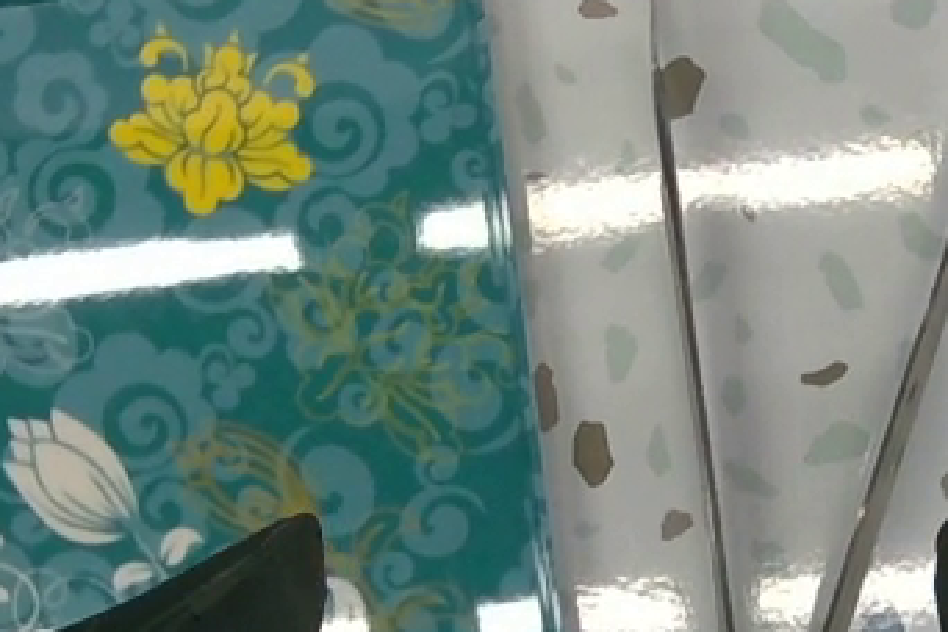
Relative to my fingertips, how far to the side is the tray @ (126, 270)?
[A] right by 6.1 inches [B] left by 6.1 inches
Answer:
[B] left by 6.1 inches
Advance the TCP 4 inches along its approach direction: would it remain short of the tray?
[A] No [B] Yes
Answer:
[B] Yes
